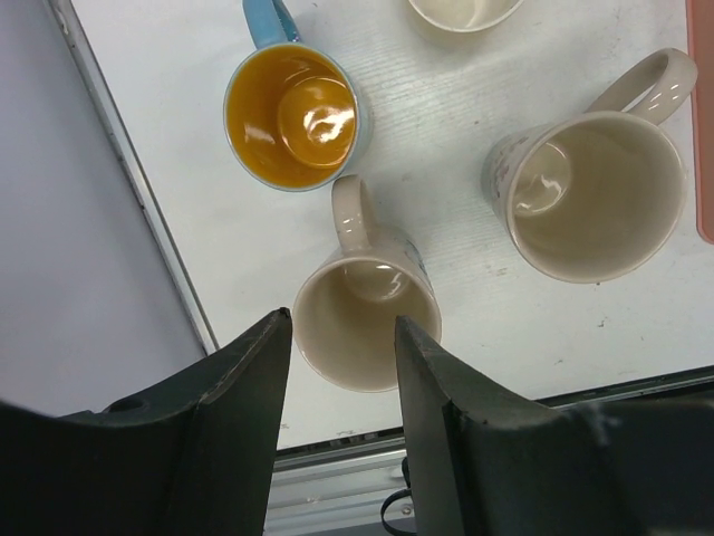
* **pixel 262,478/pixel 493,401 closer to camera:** Pixel 493,401
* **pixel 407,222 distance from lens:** 387 mm
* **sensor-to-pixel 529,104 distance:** 347 mm
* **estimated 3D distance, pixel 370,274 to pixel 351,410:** 155 mm
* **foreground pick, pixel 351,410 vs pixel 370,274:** Pixel 370,274
